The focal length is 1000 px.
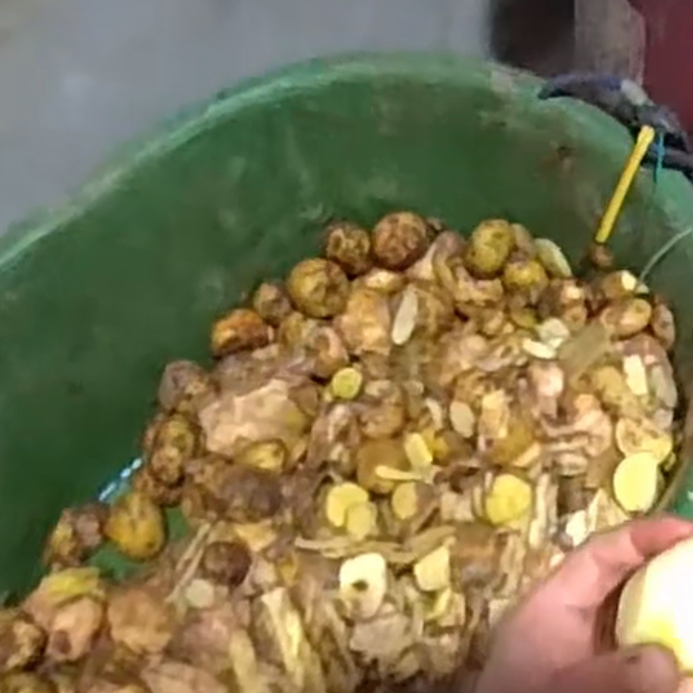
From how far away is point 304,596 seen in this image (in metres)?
0.786

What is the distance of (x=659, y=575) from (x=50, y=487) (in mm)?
715

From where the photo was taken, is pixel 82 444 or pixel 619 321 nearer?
pixel 619 321

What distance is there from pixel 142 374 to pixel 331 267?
19.7cm

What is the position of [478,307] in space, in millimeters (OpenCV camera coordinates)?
(126, -38, 941)

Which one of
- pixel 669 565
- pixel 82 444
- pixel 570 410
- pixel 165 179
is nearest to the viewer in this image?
pixel 669 565

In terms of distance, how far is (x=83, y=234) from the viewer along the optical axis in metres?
0.832

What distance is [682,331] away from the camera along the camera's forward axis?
747mm

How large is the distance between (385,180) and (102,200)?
25.0 cm

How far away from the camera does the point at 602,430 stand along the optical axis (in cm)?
73.8

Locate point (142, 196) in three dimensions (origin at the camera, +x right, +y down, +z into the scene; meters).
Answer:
(-0.165, -0.125, 0.847)

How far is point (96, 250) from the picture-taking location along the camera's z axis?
0.850 metres

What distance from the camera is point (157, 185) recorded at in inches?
33.43

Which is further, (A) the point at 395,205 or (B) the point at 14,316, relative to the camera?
(A) the point at 395,205

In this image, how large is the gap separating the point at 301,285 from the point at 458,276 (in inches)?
5.81

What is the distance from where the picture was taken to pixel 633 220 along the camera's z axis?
2.555ft

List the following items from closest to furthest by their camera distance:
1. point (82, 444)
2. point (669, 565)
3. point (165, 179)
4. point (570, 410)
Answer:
point (669, 565)
point (570, 410)
point (165, 179)
point (82, 444)

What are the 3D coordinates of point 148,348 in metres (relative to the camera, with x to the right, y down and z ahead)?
(-0.174, 0.000, 0.936)

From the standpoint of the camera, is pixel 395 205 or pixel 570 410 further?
pixel 395 205

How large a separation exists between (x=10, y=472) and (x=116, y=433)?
100 mm

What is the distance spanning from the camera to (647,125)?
71.1 centimetres

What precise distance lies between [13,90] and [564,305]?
1.547ft

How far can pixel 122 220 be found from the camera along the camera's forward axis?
2.782 feet
